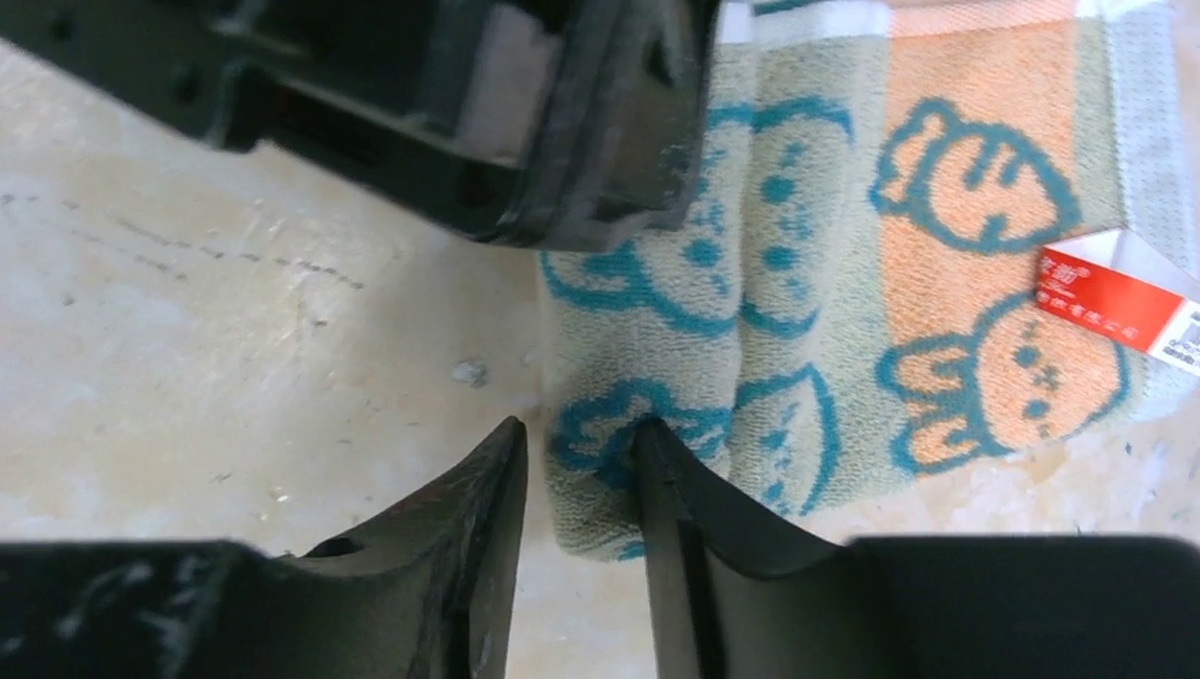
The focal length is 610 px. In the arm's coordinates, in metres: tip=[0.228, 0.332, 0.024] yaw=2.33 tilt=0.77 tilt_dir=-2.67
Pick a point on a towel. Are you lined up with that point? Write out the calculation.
Towel: at (936, 137)
Going straight down, the gripper lands at: (584, 427)
Error right in the picture ≈ 0.093 m
Error up in the picture ≈ 0.073 m
Picture right, in the arm's axes = (cos(yaw), sin(yaw)) = (cos(2.33), sin(2.33)) = (-0.688, 0.725)
Picture up, in the arm's axes = (-sin(yaw), cos(yaw)) = (-0.725, -0.688)
Move = error right × picture right + error up × picture up = 0.093 × (-0.688, 0.725) + 0.073 × (-0.725, -0.688) = (-0.117, 0.017) m
New position = tip + move = (0.228, 0.332) + (-0.117, 0.017) = (0.111, 0.349) m
Distance to move = √((-0.117)² + 0.017²) = 0.118 m
Lined up (within 0.02 m)? 0.118 ≥ 0.02, so no
